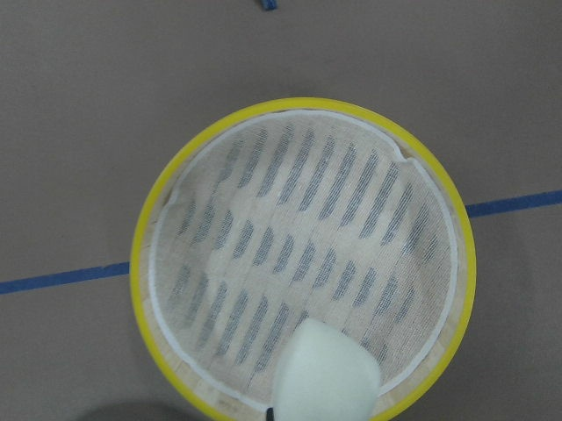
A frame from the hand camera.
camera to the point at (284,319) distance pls 30.3cm
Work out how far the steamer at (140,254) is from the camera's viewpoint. 27.7cm
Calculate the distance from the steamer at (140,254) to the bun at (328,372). 16.7cm
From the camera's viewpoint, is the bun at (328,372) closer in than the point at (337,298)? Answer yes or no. yes
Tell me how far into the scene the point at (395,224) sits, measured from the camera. 29.1cm
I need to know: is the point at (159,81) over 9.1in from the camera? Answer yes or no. yes
